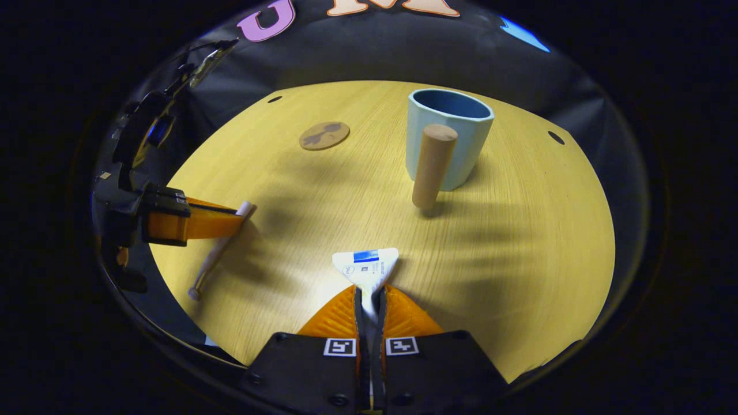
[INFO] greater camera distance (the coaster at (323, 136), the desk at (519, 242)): the coaster
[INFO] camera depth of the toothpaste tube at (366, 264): 5.1 inches
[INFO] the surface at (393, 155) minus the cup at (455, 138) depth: 5.0 inches
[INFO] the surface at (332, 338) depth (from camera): 2.5 inches
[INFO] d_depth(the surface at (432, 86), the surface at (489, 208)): 8.5 inches
